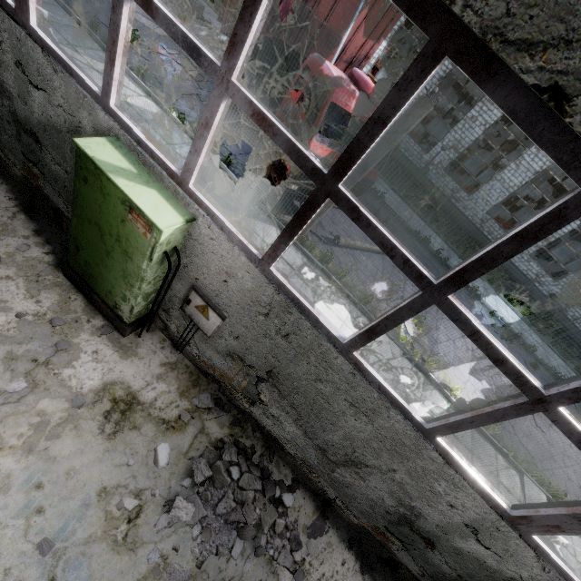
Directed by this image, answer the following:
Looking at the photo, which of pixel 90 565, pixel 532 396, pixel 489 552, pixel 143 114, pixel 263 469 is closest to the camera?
pixel 532 396

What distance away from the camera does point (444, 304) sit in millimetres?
2502

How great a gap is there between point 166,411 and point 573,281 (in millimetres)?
28082

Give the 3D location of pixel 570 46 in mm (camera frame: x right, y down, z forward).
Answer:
(1479, -1287, 1534)

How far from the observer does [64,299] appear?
445 centimetres

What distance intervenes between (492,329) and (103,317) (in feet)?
52.4

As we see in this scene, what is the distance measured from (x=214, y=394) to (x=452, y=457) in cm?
351

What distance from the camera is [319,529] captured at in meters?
4.62

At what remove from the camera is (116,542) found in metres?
3.35

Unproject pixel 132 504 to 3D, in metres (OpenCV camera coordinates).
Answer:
(-1.96, 2.64, 3.59)

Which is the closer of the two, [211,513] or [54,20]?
[211,513]

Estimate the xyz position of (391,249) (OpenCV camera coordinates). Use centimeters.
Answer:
(87, -36, 250)

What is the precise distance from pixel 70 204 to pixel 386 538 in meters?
7.18

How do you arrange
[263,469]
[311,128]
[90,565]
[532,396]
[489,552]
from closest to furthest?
[532,396], [90,565], [489,552], [263,469], [311,128]

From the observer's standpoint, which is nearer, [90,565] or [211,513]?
[90,565]

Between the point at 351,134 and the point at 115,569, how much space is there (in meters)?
10.7

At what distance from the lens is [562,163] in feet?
5.82

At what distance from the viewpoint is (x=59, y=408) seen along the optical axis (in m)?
3.72

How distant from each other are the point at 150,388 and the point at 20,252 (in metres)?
2.89

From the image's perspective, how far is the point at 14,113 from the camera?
4156 mm

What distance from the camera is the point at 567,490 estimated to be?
9.66m

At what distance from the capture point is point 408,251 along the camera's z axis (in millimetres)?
2529
